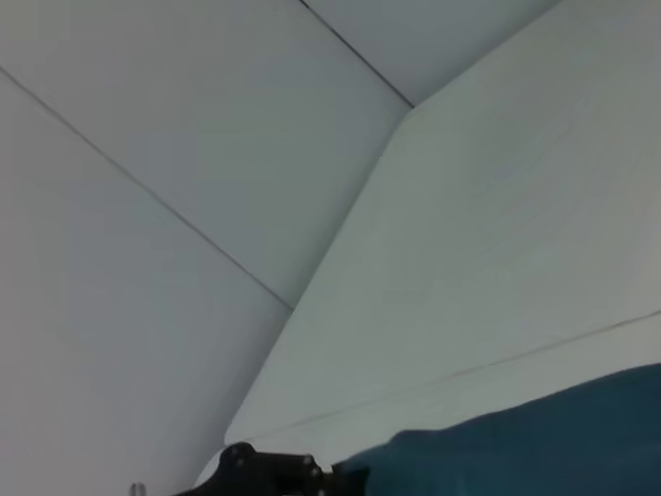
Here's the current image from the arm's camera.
Would you say the point at [590, 51] or the point at [313, 234] is farther from the camera? -> the point at [313, 234]
Can you see whether the point at [221, 108] or the point at [502, 266] is farther from the camera? -> the point at [221, 108]
What is the distance between the point at [221, 108] and the point at [313, 234], measured point to point? -> approx. 20.5 cm
